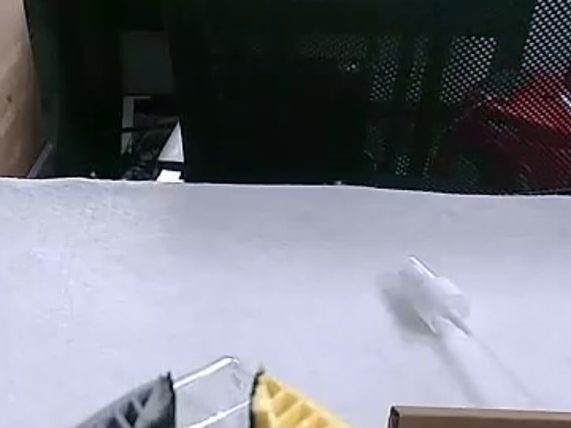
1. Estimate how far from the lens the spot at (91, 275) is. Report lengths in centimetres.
about 37.2 cm
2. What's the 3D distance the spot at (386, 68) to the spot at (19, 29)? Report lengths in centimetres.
about 85.3 cm
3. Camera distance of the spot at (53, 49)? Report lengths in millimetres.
about 1353 mm
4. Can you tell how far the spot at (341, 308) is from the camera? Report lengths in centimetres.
about 36.2 cm
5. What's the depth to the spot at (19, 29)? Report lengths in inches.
about 47.1 in
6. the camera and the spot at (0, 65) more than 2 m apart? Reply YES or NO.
NO
